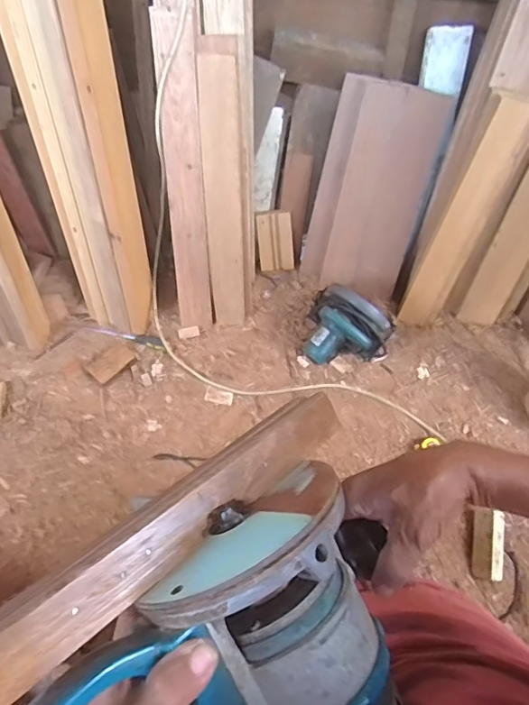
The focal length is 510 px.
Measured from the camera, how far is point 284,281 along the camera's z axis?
63.48 inches

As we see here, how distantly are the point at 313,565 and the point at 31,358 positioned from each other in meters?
1.418

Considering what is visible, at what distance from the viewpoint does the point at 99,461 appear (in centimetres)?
133.3

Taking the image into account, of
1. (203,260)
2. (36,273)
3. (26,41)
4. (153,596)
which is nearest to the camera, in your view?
(153,596)

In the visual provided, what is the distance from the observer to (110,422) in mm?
1402

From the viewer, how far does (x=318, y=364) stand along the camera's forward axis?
1432 millimetres

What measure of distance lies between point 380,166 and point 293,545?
1.277 m

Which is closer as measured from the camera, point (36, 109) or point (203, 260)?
point (36, 109)

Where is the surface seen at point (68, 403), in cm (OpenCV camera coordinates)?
(-54.3, 14.1, 142.1)

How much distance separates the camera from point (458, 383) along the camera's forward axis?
142.7 centimetres

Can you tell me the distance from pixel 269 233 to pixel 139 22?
630 millimetres

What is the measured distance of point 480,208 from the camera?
50.34 inches

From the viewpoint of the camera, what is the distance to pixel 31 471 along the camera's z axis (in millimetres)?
1327

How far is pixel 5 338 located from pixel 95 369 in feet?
0.945

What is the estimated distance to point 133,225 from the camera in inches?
52.38

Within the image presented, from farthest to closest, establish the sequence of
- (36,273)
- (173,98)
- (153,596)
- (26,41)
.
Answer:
(36,273) → (173,98) → (26,41) → (153,596)

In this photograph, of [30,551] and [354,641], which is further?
[30,551]

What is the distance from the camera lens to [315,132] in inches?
57.16

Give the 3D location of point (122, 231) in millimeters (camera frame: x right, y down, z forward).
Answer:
(-358, -306, 1295)

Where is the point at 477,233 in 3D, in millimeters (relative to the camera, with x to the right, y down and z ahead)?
(554, -308, 1332)

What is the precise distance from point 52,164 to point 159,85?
31.0cm

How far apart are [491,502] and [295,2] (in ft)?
4.378
